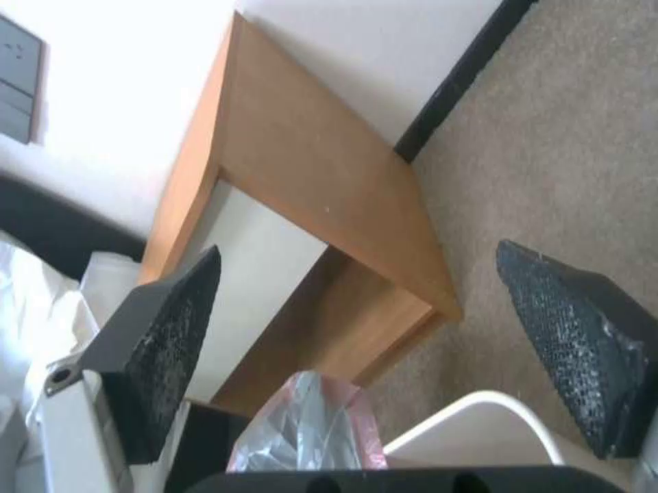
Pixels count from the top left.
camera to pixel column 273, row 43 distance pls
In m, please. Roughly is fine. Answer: Pixel column 273, row 43 has a depth from the camera of 0.59 meters.
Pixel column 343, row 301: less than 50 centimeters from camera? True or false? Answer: False.
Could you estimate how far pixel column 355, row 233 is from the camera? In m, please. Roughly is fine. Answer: Pixel column 355, row 233 appears at a camera distance of 0.45 meters.
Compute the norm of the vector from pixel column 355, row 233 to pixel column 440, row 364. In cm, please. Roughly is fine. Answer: The straight-line distance between pixel column 355, row 233 and pixel column 440, row 364 is 26 centimeters.
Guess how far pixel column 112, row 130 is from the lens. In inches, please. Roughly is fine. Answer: In this image, the depth of pixel column 112, row 130 is roughly 25 inches.
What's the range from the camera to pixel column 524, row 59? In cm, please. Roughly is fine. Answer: Measured from the camera, pixel column 524, row 59 is 60 centimeters away.
